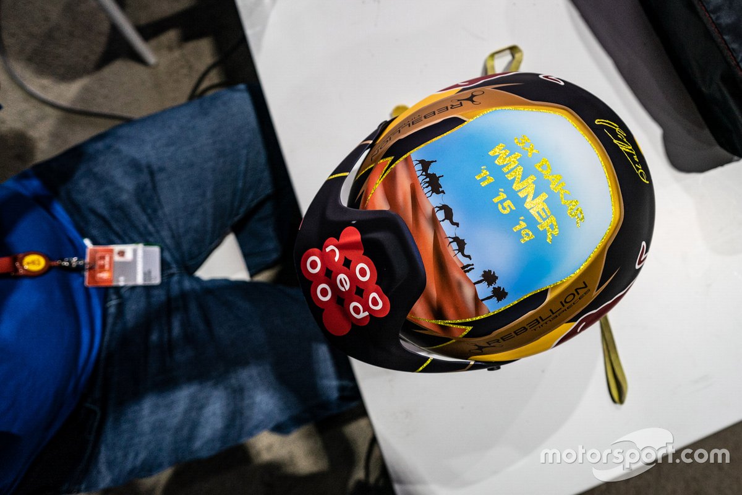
camera range to the id badge @ (122,265): 665 millimetres.
the racing helmet @ (478,226) distance from lens: 453 millimetres.
the spot at (682,202) depth estimate: 635 millimetres.
viewer distance to the spot at (473,298): 460 millimetres.
sensor-to-spot at (340,1) distance: 643 millimetres.
